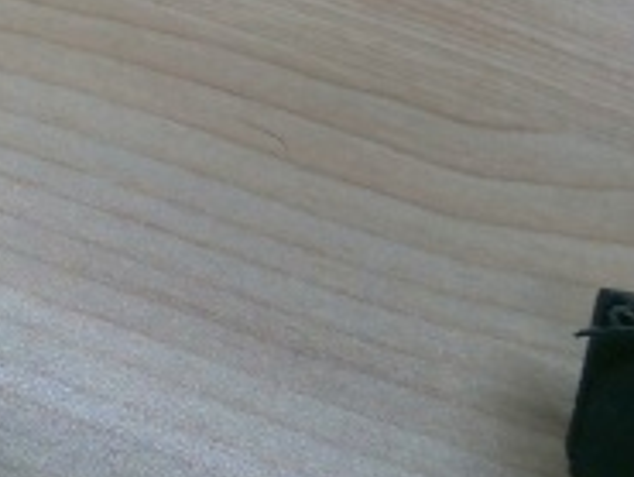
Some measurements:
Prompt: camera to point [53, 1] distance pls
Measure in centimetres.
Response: Approx. 13.0 centimetres.

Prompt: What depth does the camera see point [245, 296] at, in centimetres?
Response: Approx. 10.7 centimetres.

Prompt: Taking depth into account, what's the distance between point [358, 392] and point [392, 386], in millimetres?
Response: Approx. 5 millimetres.

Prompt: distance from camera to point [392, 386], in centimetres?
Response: Approx. 10.5 centimetres.

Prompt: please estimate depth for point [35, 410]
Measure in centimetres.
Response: Approx. 9.4 centimetres.

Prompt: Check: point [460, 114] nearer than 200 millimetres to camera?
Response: Yes.

